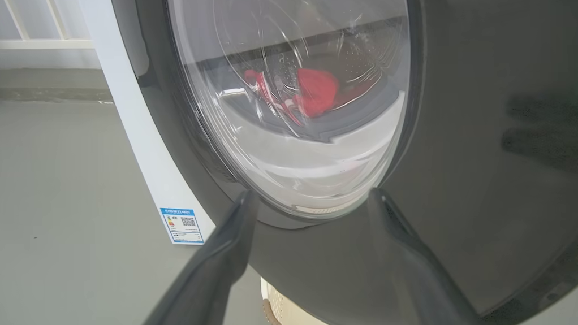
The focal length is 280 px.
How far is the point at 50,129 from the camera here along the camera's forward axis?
1187mm

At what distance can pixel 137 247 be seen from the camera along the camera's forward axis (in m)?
0.691

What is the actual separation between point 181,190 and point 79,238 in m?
0.383

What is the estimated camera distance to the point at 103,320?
54.6 centimetres

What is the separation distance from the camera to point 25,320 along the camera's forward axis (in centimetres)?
54.9

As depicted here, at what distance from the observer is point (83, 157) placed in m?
1.016

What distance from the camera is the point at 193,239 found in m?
0.650

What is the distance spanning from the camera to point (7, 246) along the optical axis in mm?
703

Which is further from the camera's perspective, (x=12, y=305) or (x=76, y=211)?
(x=76, y=211)

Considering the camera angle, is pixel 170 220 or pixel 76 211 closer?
pixel 170 220

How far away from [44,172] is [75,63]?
24.90 inches

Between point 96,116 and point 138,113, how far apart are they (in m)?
1.035

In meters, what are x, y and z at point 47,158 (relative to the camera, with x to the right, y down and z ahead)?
(-0.850, -0.014, 1.017)

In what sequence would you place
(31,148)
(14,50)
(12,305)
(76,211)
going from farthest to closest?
(14,50)
(31,148)
(76,211)
(12,305)

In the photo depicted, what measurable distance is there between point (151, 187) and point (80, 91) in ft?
3.457

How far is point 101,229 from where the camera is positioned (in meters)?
0.741

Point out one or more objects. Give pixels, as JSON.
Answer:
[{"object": "glossy washing machine door", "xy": [488, 181]}]

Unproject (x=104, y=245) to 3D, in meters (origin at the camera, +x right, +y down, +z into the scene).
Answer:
(-0.452, 0.205, 0.698)
